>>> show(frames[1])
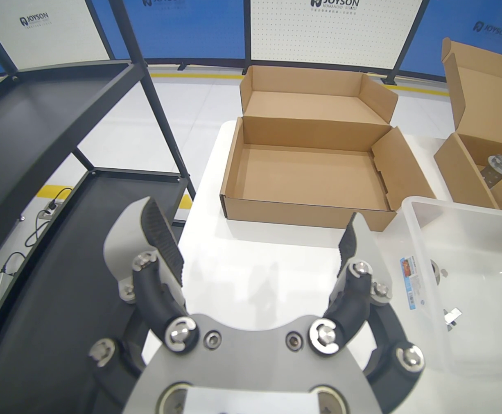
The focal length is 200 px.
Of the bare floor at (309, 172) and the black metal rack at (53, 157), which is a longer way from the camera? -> I think the bare floor.
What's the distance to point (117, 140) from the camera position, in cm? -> Roughly 134 centimetres from the viewpoint.
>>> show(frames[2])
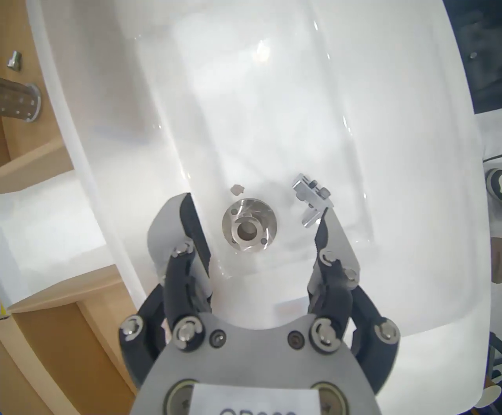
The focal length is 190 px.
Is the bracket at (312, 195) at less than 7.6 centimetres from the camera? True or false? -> false
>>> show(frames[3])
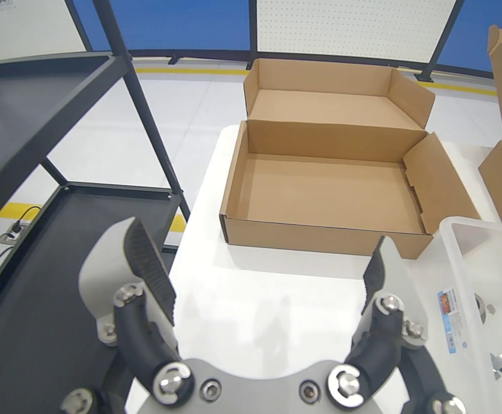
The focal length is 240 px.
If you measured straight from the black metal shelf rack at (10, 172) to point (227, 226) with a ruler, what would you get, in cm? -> Around 27 centimetres, point to point.
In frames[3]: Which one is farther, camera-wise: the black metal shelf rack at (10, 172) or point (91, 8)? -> Point (91, 8), I'd say.
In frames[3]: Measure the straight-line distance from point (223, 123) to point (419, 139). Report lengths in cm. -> Approximately 127 centimetres.
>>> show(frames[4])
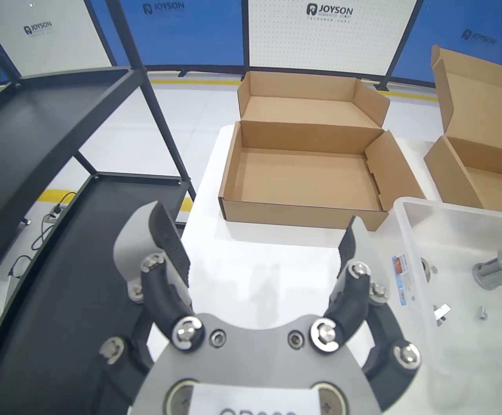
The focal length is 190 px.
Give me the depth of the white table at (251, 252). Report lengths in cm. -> Close to 31 centimetres.
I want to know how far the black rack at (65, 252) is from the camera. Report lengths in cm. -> 55 centimetres or so.
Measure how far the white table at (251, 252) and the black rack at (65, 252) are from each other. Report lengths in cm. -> Approximately 62 centimetres.
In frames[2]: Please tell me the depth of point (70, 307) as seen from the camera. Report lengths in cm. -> About 24 centimetres.
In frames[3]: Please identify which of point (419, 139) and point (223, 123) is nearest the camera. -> The closer one is point (419, 139).
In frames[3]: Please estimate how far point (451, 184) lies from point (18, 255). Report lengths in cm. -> approx 92 centimetres
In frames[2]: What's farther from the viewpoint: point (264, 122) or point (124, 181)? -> Point (264, 122) is deeper.
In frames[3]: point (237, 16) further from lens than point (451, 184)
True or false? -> true
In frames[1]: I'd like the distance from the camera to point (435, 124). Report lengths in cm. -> 153 centimetres from the camera.
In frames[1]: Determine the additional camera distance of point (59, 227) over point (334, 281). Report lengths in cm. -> That's about 28 centimetres.
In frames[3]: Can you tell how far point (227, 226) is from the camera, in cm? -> About 30 centimetres.
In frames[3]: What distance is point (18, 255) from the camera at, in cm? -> Estimated at 56 centimetres.
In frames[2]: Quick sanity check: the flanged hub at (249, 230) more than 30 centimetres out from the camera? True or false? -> false
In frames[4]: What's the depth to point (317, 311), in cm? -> Estimated at 26 centimetres.
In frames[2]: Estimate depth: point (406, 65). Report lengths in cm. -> The depth is 16 centimetres.
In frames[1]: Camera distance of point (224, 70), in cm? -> It's about 190 centimetres away.
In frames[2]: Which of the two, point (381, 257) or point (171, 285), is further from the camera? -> That would be point (381, 257).
